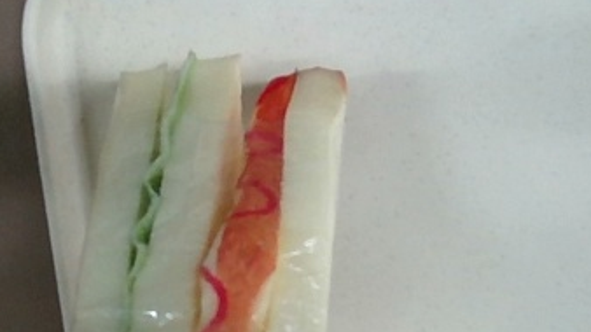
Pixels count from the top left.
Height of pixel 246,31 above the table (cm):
0
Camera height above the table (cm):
19
